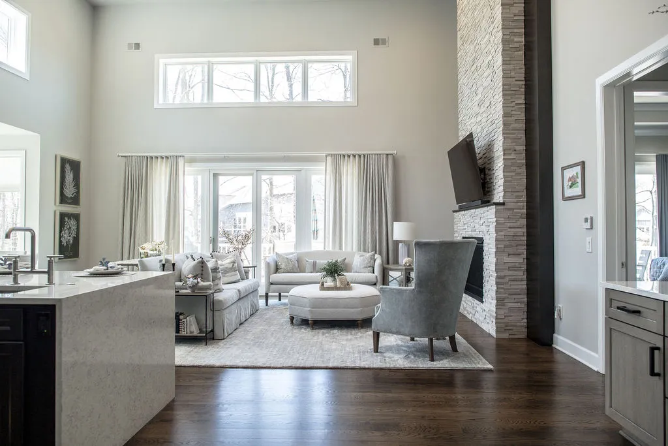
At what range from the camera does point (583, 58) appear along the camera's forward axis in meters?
3.43

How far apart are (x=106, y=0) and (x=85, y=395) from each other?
7.62 metres

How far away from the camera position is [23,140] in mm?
5875

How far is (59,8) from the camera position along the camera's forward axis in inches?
248

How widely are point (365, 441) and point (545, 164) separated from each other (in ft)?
10.6

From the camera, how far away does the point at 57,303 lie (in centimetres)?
162

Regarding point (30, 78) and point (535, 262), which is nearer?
point (535, 262)

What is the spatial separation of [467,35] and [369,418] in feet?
17.5

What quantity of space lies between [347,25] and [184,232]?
4737mm

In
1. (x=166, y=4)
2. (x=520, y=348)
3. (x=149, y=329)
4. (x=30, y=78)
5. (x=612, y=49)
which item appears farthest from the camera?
(x=166, y=4)

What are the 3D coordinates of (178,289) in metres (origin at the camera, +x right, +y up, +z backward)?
(-1.67, -0.71, -4.16)

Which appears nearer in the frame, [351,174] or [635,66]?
[635,66]

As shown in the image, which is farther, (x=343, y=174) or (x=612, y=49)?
(x=343, y=174)

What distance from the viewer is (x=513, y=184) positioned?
4.23 meters

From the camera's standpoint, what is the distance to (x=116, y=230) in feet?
23.1

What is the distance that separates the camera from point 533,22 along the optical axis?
408 cm

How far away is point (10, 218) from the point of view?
592 cm

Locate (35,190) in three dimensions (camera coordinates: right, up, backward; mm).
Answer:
(-4552, 497, -5906)

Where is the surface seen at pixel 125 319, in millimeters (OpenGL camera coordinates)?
(-1136, -526, -2111)

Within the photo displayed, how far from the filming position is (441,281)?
3.39 m

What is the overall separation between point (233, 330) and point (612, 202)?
3.91 m

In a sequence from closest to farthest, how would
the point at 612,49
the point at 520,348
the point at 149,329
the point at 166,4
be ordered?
1. the point at 149,329
2. the point at 612,49
3. the point at 520,348
4. the point at 166,4

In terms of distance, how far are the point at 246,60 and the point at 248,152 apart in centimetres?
170
